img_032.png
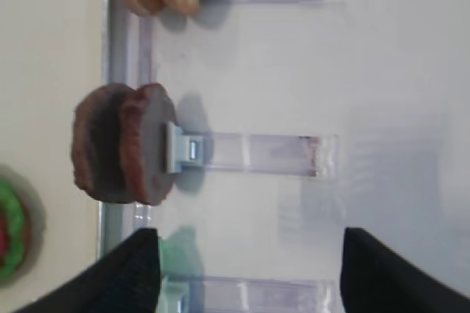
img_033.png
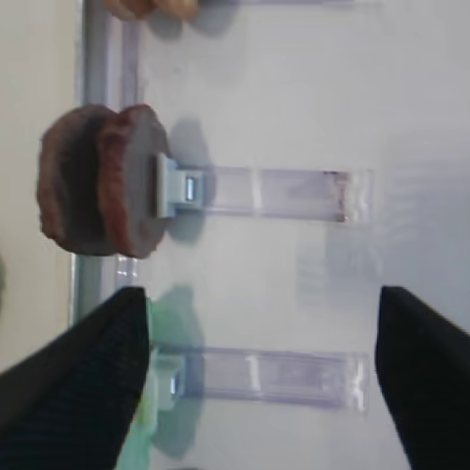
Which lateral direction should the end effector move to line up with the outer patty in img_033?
Left.
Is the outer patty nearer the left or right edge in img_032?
Left.
